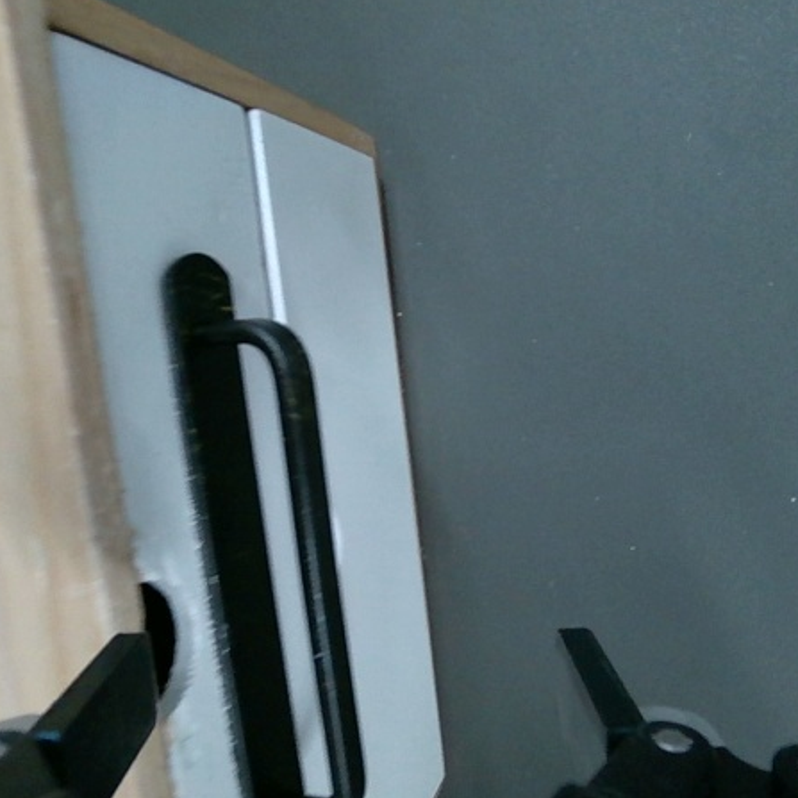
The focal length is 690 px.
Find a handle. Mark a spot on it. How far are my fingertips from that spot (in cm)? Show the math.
Where the fingertips would meet: pixel (356, 676), depth ≈ 16.4 cm
Handle: pixel (199, 291), depth ≈ 20.7 cm
Ahead = object depth - fingertip depth = 20.7 - 16.4 = 4.3 cm
Right of the fingertips ≈ -5.0 cm
Down from the fingertips ≈ -9.9 cm
Straight-line distance = sqrt(ahead^2 + right^2 + down^2) = sqrt(4.3^2 + (-5.0)^2 + (-9.9)^2) = 11.9 cm
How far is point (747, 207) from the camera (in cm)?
29.2
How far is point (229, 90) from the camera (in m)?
0.231
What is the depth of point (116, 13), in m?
0.185
